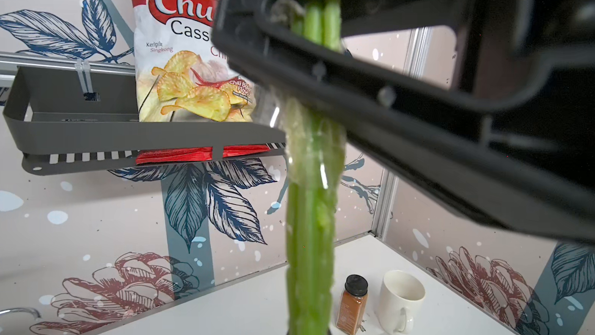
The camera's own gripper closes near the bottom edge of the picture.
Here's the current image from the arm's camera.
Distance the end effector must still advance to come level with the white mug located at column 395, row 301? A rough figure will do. Still 28 centimeters.
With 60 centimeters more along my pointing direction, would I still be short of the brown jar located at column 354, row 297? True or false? False
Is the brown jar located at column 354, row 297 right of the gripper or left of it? The brown jar located at column 354, row 297? right.
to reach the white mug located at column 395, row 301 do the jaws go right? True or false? True
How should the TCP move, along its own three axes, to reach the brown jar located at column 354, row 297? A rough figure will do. The hand-frame displacement from the fingertips to the brown jar located at column 354, row 297 is 9 centimeters to the right, 30 centimeters down and 28 centimeters forward.
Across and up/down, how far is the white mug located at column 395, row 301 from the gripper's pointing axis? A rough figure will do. Go 17 centimeters to the right and 31 centimeters down.
